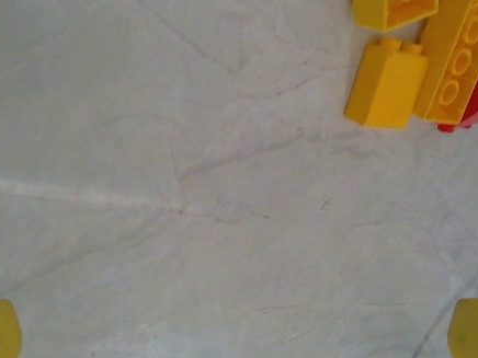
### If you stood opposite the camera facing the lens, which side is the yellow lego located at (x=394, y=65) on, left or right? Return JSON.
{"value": "left"}

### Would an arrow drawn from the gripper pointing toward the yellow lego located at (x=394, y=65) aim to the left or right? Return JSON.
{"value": "right"}

